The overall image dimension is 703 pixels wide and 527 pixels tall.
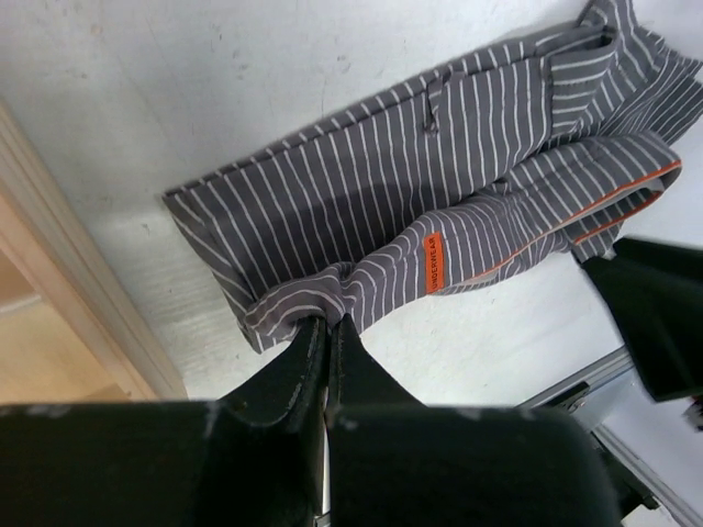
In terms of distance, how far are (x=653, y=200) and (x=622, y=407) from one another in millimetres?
728

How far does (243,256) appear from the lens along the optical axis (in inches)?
7.08

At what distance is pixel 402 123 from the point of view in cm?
18.7

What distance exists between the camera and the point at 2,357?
0.516ft

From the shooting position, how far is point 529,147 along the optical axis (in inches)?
8.70

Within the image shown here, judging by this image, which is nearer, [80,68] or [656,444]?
[80,68]

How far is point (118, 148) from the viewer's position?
0.140 meters

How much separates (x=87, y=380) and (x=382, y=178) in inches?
6.16

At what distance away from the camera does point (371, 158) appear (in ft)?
0.622

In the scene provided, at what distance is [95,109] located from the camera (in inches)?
5.15

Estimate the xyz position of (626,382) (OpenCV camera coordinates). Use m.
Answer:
(0.464, 0.199, 0.720)

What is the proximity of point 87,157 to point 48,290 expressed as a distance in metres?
0.045

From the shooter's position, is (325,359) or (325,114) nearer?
(325,359)

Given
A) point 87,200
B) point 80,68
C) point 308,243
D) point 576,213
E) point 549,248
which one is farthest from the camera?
point 549,248

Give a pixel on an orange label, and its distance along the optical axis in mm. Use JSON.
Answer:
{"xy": [434, 264], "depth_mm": 199}

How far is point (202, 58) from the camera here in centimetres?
13.7

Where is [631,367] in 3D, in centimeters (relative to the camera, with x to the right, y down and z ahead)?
(44.4, 16.3, 67.8)

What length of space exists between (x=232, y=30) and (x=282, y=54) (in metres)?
0.019

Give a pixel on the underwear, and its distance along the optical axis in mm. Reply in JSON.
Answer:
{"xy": [439, 187], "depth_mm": 213}
